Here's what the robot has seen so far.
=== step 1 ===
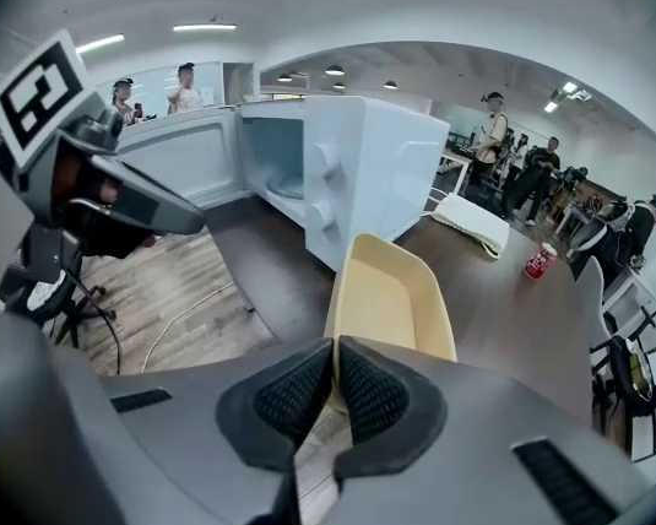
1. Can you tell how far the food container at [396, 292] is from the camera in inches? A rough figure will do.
8
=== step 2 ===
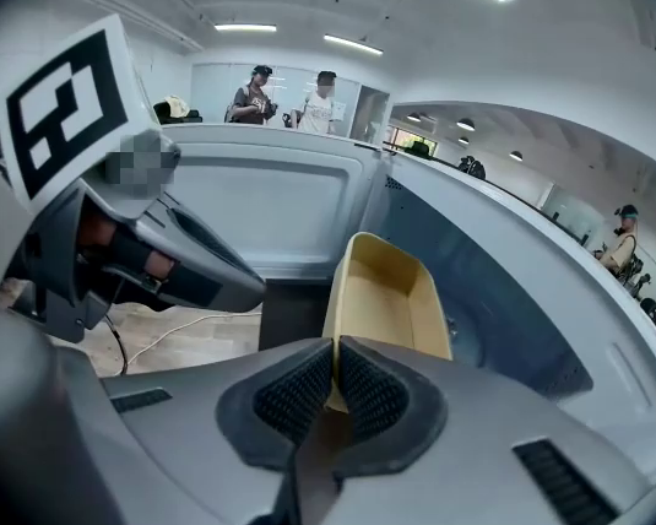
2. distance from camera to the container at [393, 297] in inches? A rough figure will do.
8
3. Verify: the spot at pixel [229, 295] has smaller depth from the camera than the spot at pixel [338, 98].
yes
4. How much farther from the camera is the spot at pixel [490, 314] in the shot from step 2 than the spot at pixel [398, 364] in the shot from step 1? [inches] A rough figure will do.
8
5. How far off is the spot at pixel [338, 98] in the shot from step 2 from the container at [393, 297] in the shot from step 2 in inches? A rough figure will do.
225
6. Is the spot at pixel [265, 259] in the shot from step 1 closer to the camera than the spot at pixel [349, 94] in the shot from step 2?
yes
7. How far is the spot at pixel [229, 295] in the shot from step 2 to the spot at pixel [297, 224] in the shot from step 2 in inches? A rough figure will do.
7
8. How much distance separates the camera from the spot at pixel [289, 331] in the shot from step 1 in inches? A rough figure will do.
10
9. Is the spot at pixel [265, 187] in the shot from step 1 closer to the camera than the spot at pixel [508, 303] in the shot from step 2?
no
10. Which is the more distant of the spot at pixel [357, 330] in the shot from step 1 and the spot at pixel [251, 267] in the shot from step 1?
spot at pixel [251, 267] in the shot from step 1
